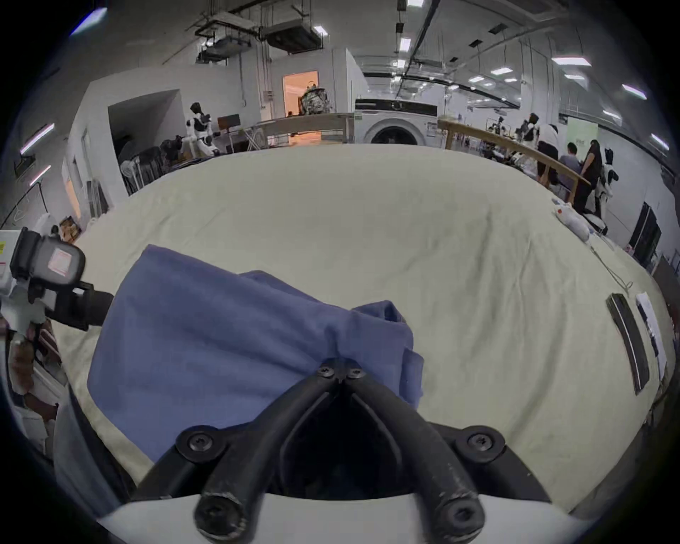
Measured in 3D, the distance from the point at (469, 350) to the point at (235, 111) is six thousand nine hundred sixty-one millimetres.
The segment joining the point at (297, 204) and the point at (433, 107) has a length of one thousand four hundred twenty-five millimetres.
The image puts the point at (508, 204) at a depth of three hundred millimetres.
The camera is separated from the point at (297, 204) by two hundred ninety millimetres.
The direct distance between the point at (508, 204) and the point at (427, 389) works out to four hundred seven millimetres.
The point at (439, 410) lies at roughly ninety-two millimetres from the camera.
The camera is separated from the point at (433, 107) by nine hundred seventy-five millimetres.
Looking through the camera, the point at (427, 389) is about one hundred five millimetres away.
